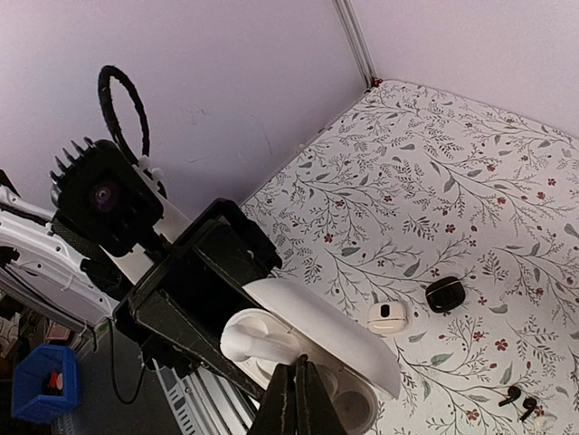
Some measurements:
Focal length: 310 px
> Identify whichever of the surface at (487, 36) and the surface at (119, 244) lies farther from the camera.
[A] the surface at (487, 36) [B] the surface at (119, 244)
[A]
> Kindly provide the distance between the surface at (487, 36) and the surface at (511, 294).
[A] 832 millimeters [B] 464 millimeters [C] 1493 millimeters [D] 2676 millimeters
[B]
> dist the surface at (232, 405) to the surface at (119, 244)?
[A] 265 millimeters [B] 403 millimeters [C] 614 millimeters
[B]
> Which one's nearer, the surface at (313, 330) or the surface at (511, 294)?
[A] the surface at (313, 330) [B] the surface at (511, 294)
[A]
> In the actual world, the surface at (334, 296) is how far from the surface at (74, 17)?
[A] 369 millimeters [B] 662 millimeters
[B]
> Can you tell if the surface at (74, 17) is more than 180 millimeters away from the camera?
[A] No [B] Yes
[B]
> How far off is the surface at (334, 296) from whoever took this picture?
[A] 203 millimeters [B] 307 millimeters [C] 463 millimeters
[C]
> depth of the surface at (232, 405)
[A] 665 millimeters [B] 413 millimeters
[B]
